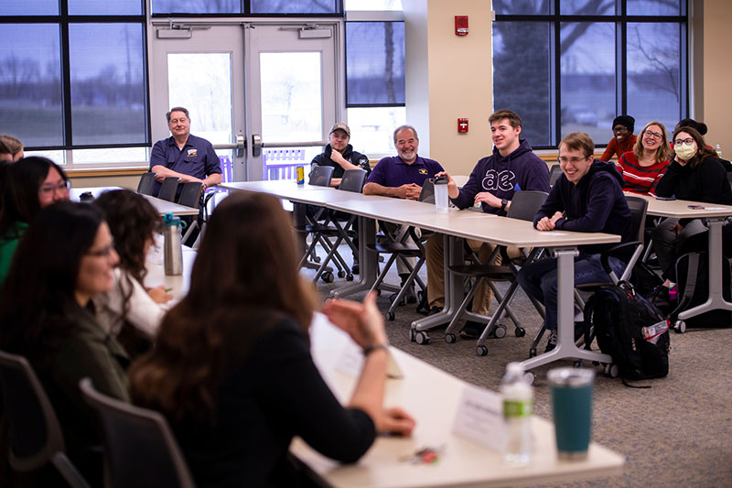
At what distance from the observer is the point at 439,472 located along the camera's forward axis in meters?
1.55

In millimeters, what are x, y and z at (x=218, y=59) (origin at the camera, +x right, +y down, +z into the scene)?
(-1692, -2116, 9773)

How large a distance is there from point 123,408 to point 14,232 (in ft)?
4.87

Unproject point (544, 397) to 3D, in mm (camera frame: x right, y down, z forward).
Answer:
(853, 733, 4070)

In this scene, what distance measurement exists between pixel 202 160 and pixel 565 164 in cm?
428

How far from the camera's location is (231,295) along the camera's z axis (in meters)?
1.56

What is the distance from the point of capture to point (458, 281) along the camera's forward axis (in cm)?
532

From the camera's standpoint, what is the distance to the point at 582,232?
4.39 meters

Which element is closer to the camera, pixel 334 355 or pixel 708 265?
pixel 334 355

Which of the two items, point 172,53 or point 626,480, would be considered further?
point 172,53

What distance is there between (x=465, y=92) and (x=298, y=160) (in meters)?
2.10

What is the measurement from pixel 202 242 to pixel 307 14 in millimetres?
8759

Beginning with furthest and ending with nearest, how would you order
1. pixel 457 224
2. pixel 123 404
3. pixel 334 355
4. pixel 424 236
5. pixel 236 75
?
pixel 236 75 > pixel 424 236 > pixel 457 224 > pixel 334 355 > pixel 123 404

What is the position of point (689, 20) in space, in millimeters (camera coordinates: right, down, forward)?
(4156, -2869, 10969)

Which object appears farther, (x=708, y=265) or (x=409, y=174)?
(x=409, y=174)

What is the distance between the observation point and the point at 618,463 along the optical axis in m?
1.56

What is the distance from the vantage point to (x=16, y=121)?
929 cm

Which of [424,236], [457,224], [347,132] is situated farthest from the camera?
[347,132]

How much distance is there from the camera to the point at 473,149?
9.80 metres

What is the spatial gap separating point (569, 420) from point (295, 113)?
345 inches

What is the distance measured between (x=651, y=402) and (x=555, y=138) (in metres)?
7.15

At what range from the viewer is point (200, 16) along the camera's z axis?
9586 mm

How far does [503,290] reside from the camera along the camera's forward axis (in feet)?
22.1
